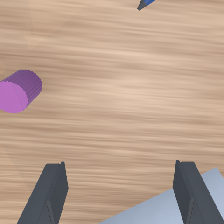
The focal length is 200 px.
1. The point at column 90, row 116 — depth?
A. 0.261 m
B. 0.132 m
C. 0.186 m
B
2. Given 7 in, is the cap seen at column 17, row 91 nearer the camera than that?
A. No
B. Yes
B
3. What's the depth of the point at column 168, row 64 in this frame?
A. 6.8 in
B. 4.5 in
B
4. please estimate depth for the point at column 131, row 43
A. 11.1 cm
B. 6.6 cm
A
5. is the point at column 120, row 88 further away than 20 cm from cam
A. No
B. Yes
A
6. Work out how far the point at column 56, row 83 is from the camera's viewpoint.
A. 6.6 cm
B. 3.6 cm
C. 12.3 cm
C
